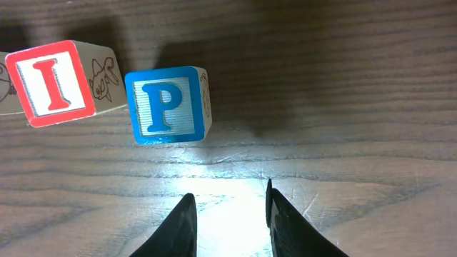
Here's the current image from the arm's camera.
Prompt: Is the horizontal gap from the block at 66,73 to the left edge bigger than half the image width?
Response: No.

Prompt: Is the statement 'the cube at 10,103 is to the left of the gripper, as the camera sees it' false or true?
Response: True.

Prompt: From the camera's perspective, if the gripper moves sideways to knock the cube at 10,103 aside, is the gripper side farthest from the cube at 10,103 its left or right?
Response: Right.

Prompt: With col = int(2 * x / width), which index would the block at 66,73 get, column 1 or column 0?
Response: Column 0.

